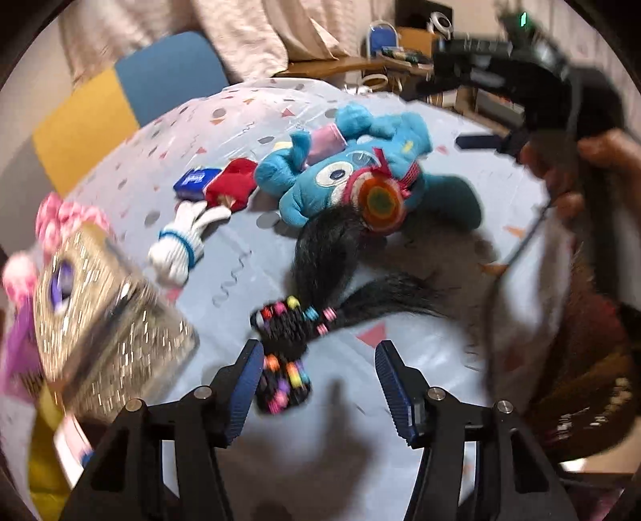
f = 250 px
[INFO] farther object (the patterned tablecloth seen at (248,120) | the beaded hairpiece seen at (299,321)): The patterned tablecloth.
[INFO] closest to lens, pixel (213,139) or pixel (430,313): Pixel (430,313).
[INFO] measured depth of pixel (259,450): 0.142 m.
